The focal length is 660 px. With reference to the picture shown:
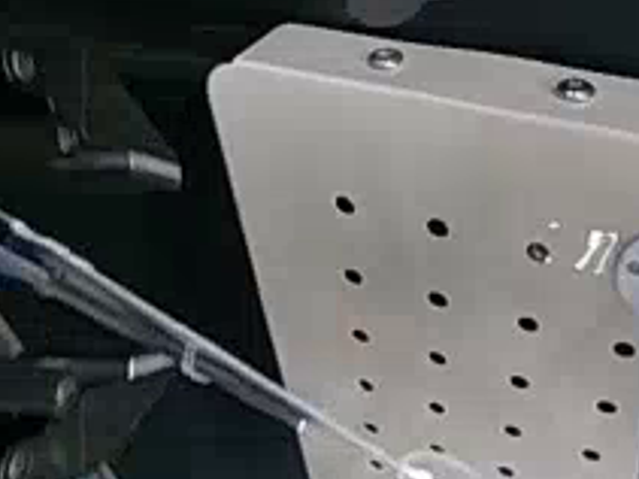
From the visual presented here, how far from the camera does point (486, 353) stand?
20.7 cm

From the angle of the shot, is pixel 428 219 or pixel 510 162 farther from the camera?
pixel 428 219

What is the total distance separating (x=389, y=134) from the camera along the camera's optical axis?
0.172 meters

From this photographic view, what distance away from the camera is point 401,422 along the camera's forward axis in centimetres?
25.7

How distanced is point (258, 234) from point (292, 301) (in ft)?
0.097

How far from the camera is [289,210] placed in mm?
209

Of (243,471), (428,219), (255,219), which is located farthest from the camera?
(243,471)

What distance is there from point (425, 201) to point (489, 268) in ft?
0.089

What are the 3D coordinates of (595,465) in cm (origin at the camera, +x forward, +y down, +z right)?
(21.8, 8.1, 9.8)

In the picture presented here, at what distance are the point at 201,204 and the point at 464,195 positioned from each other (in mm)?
122

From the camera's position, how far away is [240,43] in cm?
20.3

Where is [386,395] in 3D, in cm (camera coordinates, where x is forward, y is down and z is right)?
(24.9, 6.0, 2.6)

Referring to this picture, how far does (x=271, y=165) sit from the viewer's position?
200 millimetres

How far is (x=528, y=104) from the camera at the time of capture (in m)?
0.152

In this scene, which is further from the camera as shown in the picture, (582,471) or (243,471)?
(243,471)

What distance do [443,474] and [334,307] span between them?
0.318 ft

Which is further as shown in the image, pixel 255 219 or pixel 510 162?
pixel 255 219

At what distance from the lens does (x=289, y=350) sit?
0.261 m

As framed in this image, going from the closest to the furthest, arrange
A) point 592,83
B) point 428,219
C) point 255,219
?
point 592,83, point 428,219, point 255,219

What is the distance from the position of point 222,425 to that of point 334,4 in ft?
0.835

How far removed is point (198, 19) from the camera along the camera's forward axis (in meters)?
0.219

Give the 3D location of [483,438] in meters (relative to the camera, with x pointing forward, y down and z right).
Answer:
(0.238, 0.075, 0.061)

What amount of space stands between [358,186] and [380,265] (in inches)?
1.15
